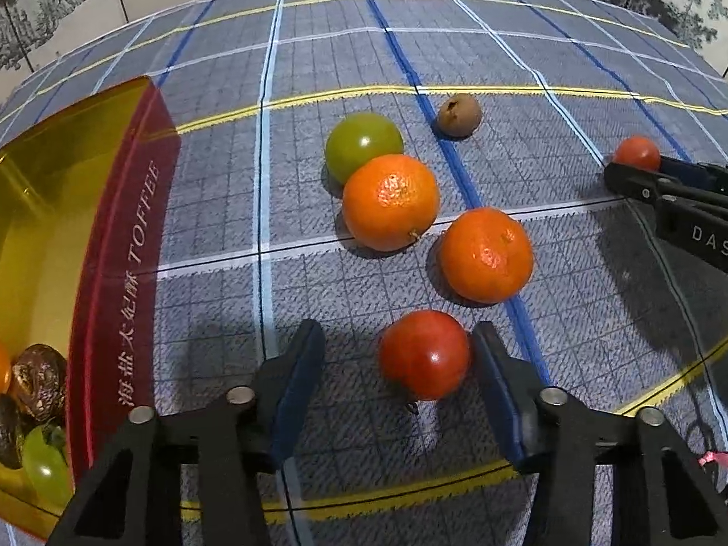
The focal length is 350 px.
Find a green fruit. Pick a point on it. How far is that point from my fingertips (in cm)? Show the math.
Where the fingertips would meet: at (393, 326), depth ≈ 13.1 cm
Green fruit: at (363, 146), depth ≈ 14.6 cm
Ahead = object depth − fingertip depth = 14.6 − 13.1 = 1.5 cm
Right of the fingertips ≈ -1.3 cm
Down from the fingertips ≈ -7.3 cm
Total distance = √(ahead² + right² + down²) = √(1.5² + (-1.3)² + (-7.3)²) = 7.6 cm
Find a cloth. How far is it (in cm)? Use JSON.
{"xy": [326, 50], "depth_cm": 25.5}
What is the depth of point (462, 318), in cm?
13.8
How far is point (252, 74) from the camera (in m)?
0.234
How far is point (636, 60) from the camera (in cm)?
31.3
